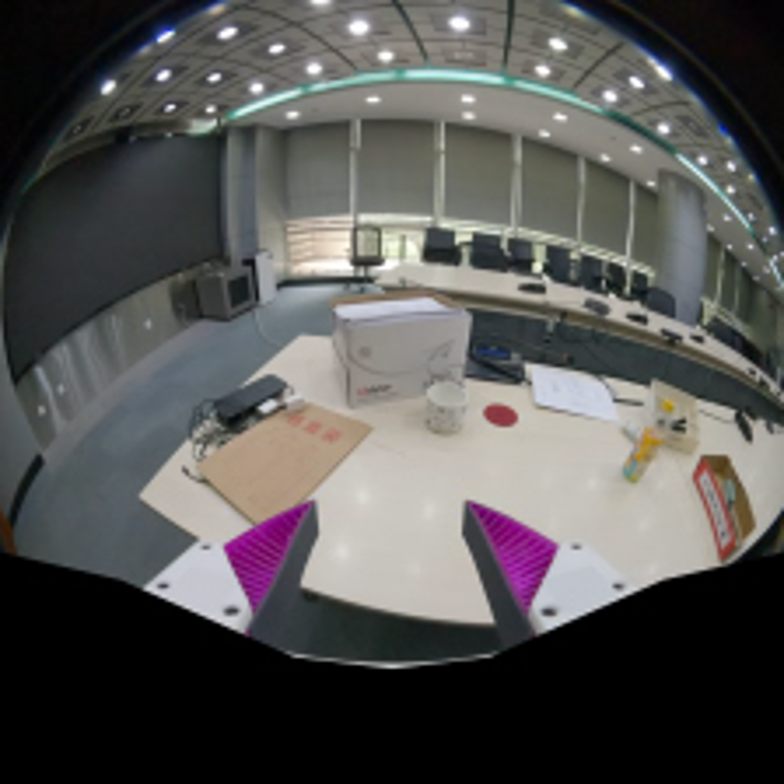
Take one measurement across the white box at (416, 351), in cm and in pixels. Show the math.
Real span ~ 32.3 cm
Edges: (337, 351), (467, 351)
Span in pixels = 467 - 337 = 130 px
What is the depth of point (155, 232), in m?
2.237
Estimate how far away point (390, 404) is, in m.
0.776
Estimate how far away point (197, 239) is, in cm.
300.1
